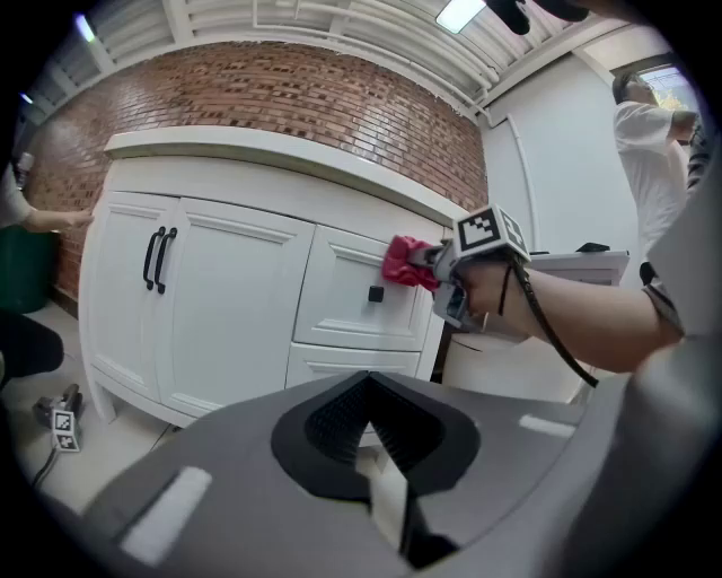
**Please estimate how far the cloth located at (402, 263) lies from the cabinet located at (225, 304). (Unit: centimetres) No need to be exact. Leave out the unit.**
34

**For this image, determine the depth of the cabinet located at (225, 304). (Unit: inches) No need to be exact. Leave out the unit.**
10

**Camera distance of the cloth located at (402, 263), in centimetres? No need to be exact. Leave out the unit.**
33

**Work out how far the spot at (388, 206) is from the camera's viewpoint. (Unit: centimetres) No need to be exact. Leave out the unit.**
34

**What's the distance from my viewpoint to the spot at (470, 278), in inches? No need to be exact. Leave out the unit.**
9

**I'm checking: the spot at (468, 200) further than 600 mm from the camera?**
Yes

